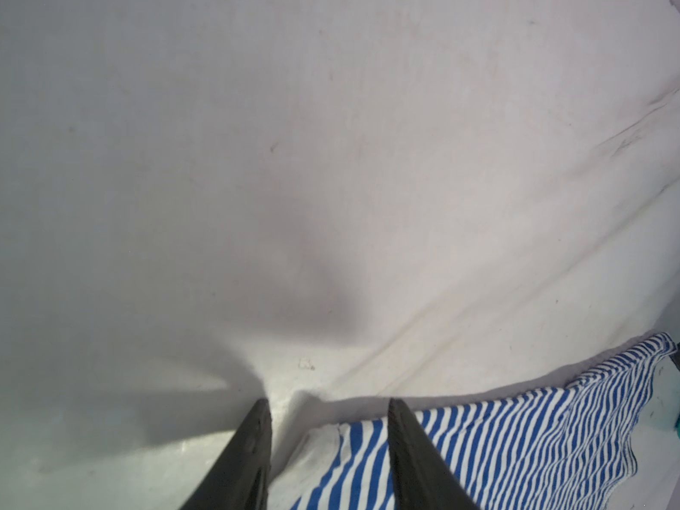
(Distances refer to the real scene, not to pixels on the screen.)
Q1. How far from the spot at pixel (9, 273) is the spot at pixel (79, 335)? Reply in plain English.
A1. Straight line: 0.7 inches.

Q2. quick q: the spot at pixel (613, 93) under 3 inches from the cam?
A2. no

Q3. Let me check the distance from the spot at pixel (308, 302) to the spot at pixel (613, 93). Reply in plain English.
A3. Best guess: 7.0 inches.

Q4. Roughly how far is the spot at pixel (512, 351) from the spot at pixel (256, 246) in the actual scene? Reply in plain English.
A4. My estimate is 5.8 inches.

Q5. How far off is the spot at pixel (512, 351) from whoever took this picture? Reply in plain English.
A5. Approximately 6.2 inches.

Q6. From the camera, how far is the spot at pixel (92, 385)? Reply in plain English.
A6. The depth is 2.9 inches.

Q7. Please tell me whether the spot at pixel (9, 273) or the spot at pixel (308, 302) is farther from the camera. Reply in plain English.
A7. Farther: the spot at pixel (308, 302)

